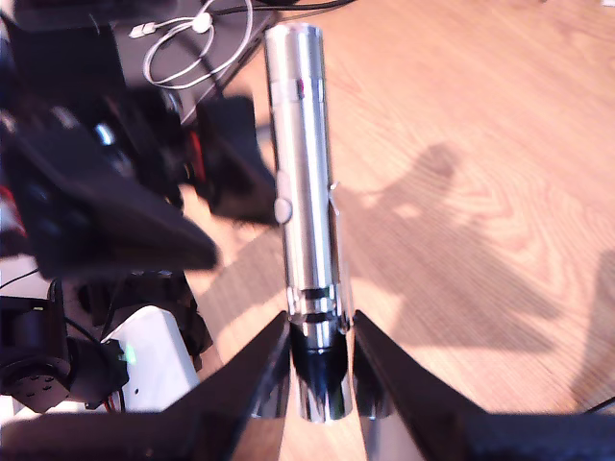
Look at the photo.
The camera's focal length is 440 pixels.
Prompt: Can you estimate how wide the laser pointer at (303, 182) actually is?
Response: 0.6 in

